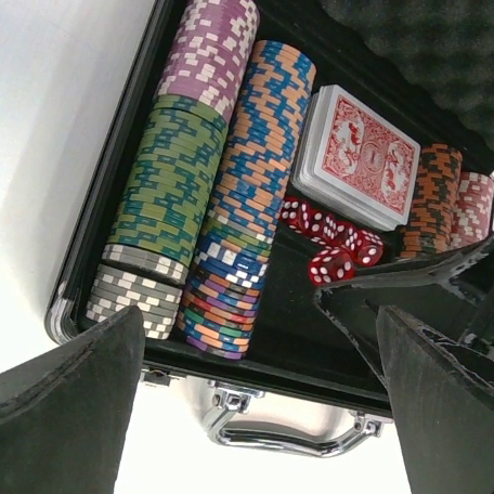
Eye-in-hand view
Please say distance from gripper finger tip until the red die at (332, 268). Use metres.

0.113 metres.

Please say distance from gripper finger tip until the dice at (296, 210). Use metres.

0.134 metres.

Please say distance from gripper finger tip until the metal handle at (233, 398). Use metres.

0.104 metres.

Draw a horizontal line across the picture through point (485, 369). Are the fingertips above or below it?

Above.

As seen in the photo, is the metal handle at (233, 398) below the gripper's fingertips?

Yes.

